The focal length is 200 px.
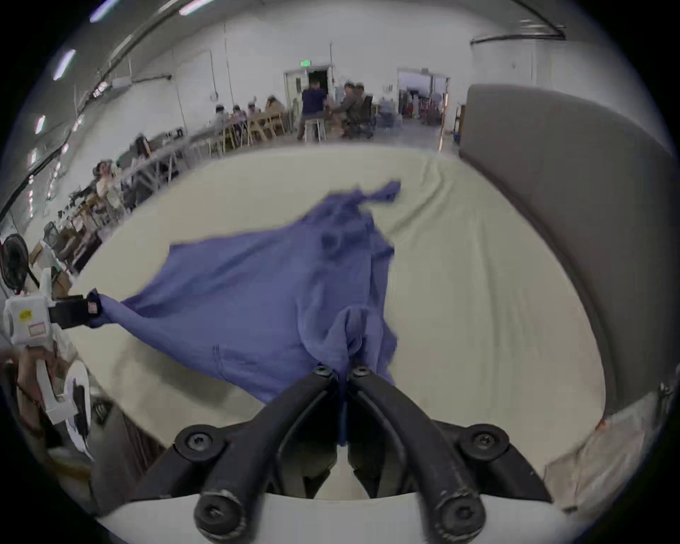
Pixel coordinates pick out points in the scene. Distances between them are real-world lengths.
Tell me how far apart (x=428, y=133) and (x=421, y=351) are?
6.568 m

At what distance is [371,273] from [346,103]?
4.149 m

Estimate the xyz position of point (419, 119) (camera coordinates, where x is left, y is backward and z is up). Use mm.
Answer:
(-2690, -5151, 5148)

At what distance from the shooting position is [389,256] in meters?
0.381

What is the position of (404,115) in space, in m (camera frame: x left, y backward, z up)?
(-2.146, -5.116, 5.151)

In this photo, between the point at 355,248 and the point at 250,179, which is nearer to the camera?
the point at 355,248

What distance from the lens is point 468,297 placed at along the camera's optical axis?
1.000 ft

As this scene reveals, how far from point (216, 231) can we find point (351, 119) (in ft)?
13.149

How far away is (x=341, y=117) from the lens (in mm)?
3240

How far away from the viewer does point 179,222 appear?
55.5cm

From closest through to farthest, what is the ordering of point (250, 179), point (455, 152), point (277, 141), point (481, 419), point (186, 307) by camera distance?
point (481, 419)
point (186, 307)
point (250, 179)
point (455, 152)
point (277, 141)

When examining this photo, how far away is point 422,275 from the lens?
0.346m

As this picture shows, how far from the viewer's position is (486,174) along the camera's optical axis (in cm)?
72.6

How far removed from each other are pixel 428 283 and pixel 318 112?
400.0cm

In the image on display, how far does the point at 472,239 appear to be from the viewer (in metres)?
0.413

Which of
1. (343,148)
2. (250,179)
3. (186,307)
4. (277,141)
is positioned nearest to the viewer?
(186,307)

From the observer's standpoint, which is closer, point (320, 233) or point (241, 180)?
point (320, 233)

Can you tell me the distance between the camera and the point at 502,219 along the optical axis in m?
0.485

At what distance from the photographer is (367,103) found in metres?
2.999

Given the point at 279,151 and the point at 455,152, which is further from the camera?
the point at 455,152

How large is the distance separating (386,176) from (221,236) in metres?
0.588

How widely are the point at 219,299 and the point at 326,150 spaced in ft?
3.418

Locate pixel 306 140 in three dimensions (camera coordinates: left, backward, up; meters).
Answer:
(0.671, -3.497, 2.675)
